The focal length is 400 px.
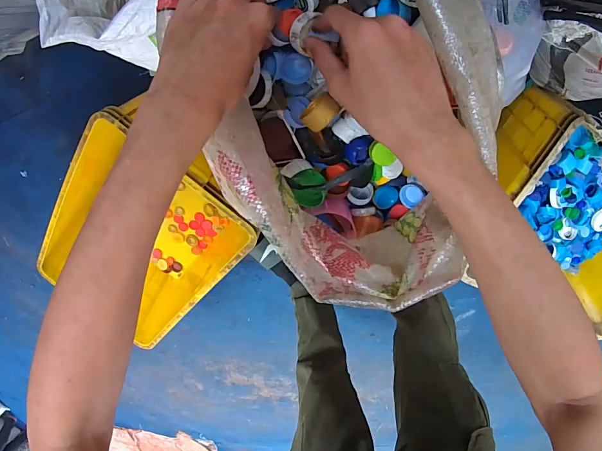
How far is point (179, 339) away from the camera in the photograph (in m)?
1.572

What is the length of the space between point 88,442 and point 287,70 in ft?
1.238

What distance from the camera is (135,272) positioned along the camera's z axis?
24.4cm

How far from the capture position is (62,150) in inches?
41.92

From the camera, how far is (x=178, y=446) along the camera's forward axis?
7.538 ft

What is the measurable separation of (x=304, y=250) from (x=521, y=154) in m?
0.586

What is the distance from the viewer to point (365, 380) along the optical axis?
161.3 cm

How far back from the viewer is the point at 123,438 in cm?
241.7

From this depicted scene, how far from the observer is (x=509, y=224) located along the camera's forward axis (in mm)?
254

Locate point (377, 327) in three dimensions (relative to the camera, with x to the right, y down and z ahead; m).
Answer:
(0.272, 0.363, 1.354)

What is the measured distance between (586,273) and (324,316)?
86.0cm

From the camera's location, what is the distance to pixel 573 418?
0.230 m

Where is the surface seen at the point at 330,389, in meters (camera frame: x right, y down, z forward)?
(0.057, 0.323, 0.733)

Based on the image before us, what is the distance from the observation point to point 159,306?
1213mm

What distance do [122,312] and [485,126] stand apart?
31.3 cm

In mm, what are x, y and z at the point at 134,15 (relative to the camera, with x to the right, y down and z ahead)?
(-184, -230, 361)
